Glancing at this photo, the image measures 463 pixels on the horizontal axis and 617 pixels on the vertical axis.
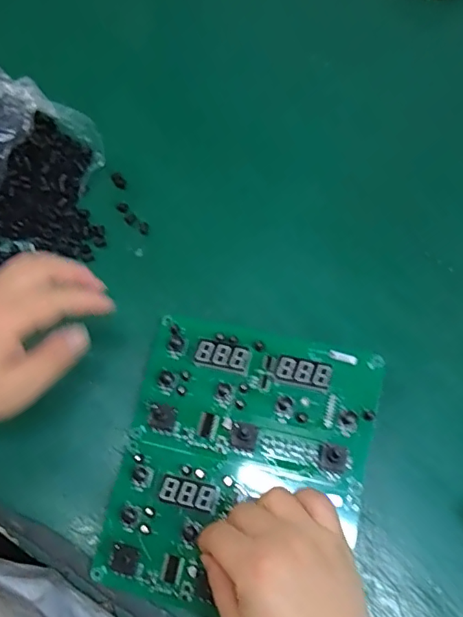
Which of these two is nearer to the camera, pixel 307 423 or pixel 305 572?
pixel 305 572

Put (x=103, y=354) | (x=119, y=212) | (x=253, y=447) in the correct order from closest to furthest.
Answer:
(x=253, y=447) → (x=103, y=354) → (x=119, y=212)

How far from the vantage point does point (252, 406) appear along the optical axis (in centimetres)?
37.8

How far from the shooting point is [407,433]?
0.41 metres

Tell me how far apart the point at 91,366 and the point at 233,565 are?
0.19m

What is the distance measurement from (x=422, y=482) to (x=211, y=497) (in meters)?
0.16

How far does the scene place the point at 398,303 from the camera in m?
0.45

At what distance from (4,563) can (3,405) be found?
19.3 centimetres

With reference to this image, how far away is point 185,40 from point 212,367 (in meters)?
0.43

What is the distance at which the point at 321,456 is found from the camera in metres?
0.36

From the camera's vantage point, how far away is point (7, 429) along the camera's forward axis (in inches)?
14.78

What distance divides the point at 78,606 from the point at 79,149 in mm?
379

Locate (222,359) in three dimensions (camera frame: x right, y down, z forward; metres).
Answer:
(-0.007, 0.039, 0.382)

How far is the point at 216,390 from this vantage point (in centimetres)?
38.5

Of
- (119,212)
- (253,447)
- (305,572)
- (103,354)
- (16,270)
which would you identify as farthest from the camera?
(119,212)

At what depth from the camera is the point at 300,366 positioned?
1.242 feet

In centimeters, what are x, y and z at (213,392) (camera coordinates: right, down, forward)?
(-1.4, 6.4, 38.5)

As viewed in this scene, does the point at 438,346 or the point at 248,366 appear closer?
the point at 248,366

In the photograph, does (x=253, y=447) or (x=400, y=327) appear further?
(x=400, y=327)

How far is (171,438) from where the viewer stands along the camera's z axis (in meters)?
0.37

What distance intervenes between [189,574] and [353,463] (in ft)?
0.44

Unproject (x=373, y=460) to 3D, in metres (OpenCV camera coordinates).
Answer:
(0.104, 0.116, 0.396)

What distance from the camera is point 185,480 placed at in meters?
0.35
